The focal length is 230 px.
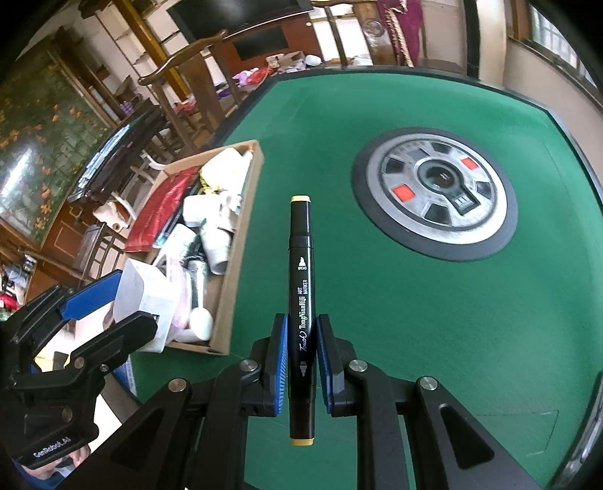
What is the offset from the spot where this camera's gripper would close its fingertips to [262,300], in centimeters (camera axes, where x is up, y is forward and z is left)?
(-0.6, 11.3, 4.0)

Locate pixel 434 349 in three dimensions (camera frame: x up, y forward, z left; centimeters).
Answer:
(-8.0, 17.0, -12.1)

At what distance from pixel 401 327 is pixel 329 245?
0.114 meters

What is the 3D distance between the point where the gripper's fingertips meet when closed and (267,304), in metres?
0.115

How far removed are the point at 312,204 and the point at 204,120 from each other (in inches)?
33.10

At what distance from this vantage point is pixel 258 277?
25.7 cm

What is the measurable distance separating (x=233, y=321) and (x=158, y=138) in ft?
8.322

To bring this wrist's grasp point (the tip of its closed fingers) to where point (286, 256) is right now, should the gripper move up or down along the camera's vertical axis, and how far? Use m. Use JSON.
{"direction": "up", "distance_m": 0.040}

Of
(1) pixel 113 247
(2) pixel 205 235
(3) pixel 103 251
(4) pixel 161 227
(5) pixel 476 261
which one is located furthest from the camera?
(1) pixel 113 247

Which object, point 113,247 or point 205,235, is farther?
point 113,247

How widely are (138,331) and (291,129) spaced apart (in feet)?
1.303

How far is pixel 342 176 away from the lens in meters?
0.286

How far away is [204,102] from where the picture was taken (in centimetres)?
72.0

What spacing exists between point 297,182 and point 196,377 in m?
0.279

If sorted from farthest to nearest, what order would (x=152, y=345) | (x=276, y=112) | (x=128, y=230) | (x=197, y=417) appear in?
1. (x=128, y=230)
2. (x=276, y=112)
3. (x=152, y=345)
4. (x=197, y=417)

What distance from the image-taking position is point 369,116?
0.332m

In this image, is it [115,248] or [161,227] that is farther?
[115,248]

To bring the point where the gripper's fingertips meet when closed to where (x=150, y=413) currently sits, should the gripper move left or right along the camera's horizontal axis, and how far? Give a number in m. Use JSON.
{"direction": "left", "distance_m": 0.047}

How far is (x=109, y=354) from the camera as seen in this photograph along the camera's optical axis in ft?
0.248

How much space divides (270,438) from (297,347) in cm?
14.7

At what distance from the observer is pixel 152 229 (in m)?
0.272

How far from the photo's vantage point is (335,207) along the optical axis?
0.267m

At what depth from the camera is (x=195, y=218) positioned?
0.276 metres

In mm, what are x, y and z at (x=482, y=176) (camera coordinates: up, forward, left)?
(112, 220, -245)

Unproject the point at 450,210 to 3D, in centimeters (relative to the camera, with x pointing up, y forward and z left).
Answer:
(5.6, 21.8, -17.2)

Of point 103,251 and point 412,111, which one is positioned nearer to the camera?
point 412,111

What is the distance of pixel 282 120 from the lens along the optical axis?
400 millimetres
